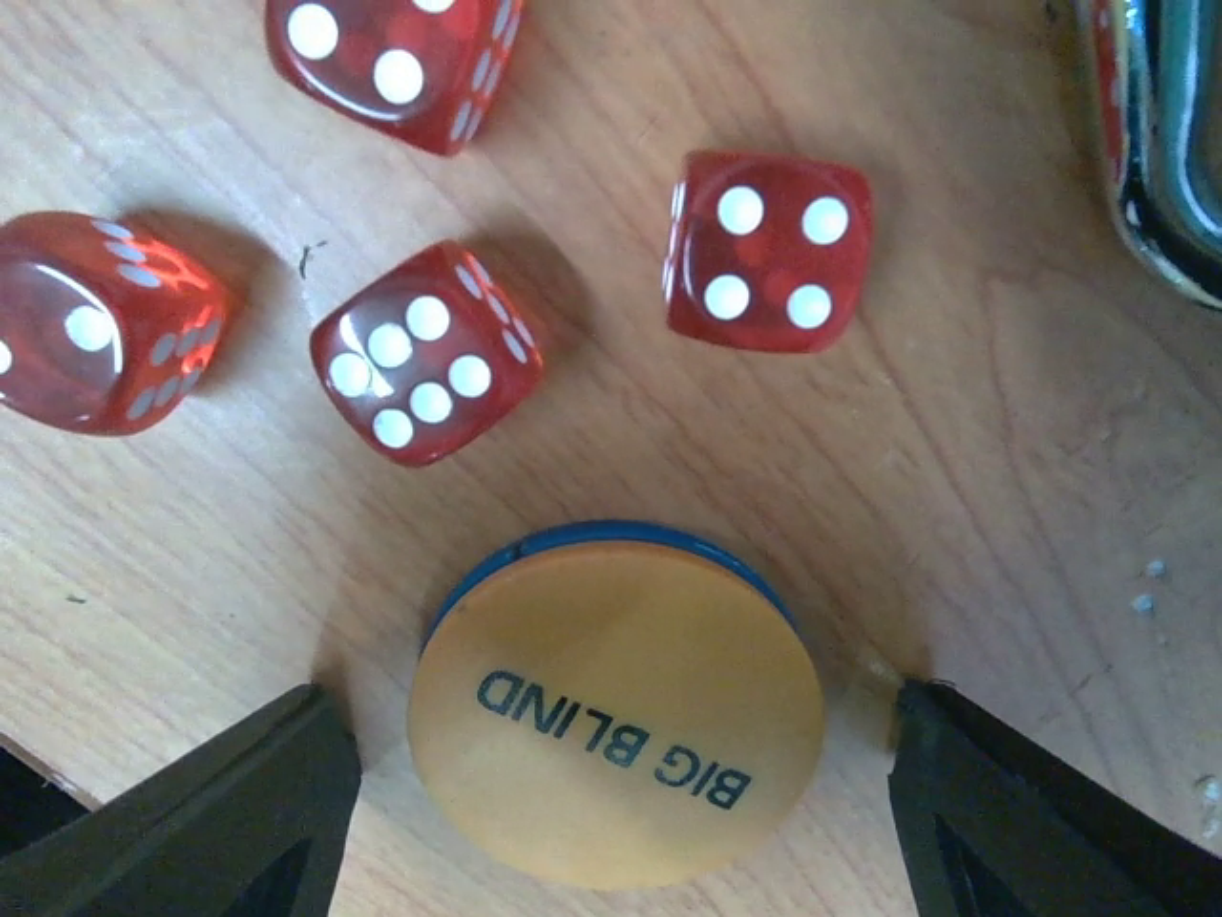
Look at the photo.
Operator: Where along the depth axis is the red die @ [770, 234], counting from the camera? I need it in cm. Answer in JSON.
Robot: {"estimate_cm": 6.0}
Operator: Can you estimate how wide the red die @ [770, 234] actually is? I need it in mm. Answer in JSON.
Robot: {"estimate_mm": 16}
